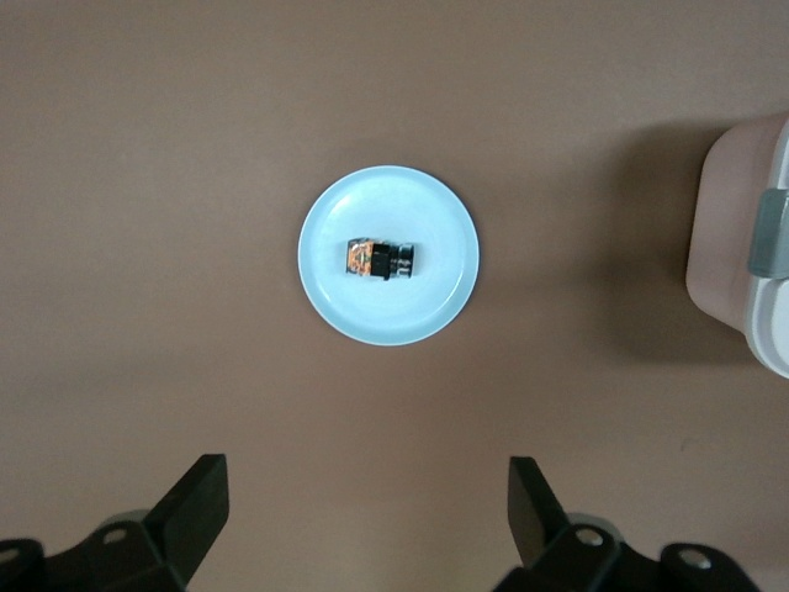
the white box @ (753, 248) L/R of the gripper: Right.
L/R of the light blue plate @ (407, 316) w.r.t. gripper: Right.
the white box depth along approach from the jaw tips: 20.3cm.
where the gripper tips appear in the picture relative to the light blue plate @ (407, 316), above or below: Below.
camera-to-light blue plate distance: 51.8cm.
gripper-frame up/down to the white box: 8.5cm up.
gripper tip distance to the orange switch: 32.6cm.
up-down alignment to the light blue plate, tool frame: 1.5cm up.
